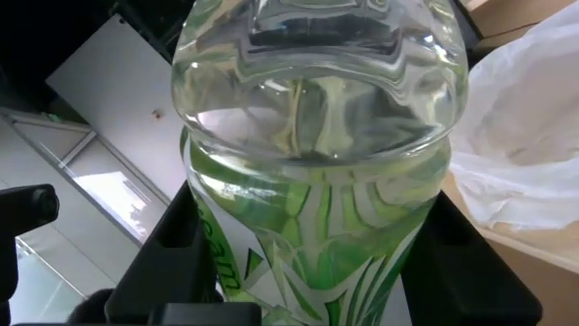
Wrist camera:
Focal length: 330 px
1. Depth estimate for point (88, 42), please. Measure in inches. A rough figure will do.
Somewhere near 112in.
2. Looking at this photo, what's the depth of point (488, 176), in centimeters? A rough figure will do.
Point (488, 176) sits about 42cm away.
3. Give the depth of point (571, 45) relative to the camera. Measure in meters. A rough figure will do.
0.44m or so.
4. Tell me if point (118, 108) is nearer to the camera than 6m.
Yes.
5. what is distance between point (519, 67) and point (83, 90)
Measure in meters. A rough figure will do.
I'd say 3.30m.
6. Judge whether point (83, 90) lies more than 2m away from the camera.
Yes.
